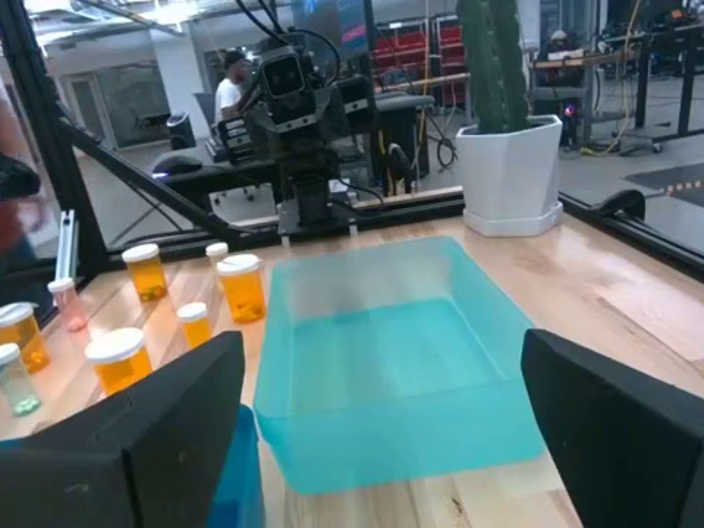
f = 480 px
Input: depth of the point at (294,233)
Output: ~75.7 cm
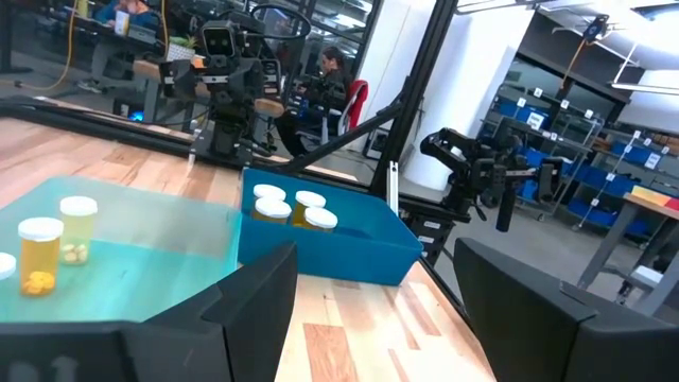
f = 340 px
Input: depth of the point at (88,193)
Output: ~35.9 cm
